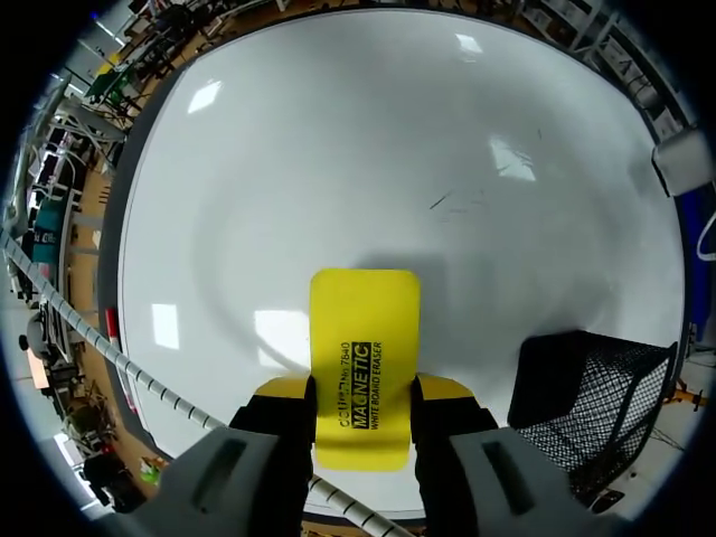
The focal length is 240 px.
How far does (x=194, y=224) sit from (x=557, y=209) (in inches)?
11.54

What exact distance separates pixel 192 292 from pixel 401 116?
212 millimetres

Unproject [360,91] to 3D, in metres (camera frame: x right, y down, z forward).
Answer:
(-0.002, -0.150, 0.151)

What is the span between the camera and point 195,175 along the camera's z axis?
0.528ft

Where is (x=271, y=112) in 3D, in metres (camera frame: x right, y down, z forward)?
(-0.080, -0.139, 0.157)

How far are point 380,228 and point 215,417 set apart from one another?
0.207 m

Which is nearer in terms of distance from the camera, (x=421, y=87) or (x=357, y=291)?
(x=357, y=291)

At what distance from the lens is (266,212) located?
0.494 feet

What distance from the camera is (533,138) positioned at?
13.6cm

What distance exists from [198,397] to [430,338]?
0.653 feet

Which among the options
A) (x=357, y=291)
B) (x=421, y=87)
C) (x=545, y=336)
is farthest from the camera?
(x=421, y=87)

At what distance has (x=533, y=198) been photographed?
13.4cm

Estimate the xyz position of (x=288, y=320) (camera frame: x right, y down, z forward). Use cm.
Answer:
(-4.9, 3.0, 14.4)

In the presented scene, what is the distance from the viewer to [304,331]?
143mm

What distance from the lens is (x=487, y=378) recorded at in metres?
0.130

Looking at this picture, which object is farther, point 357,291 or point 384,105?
point 384,105

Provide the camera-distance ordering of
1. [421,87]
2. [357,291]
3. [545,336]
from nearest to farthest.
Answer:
[357,291] < [545,336] < [421,87]

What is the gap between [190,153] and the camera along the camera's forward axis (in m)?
0.164

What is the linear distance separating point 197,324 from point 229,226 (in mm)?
83

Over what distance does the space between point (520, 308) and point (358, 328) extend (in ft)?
0.373

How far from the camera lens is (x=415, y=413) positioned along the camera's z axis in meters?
0.079

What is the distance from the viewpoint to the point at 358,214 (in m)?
0.144
